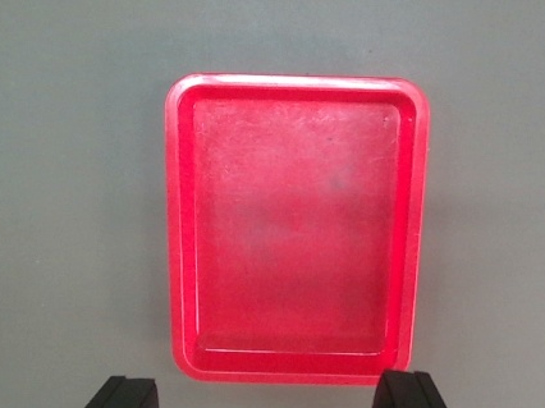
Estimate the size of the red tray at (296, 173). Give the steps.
Real span ≈ 33.0 cm
Opposite edges: (291, 381), (297, 77)
Apparent span = sqrt((297 - 291)^2 + (381 - 77)^2) = 304 px
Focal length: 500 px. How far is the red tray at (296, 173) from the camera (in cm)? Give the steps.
Distance from the camera = focal length * real span / apparent span = 500 * 33.0 / 304 = 54.3 cm
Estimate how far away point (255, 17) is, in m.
0.501
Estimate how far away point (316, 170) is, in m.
0.533
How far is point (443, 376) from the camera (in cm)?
58.3
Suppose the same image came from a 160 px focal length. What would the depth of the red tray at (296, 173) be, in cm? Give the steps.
Distance from the camera = focal length * real span / apparent span = 160 * 33.0 / 304 = 17.4 cm
